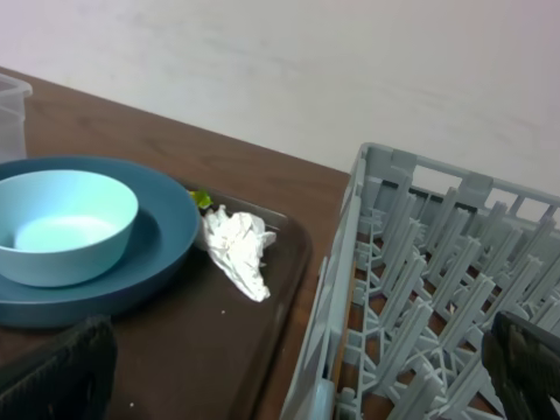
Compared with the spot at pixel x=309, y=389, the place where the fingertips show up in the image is higher.
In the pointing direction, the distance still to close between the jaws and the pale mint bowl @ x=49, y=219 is 23 cm.
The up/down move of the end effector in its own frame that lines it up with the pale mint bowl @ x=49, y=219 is 8 cm down.
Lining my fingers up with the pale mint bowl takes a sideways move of 22 cm left.
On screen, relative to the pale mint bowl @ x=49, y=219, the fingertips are lower.
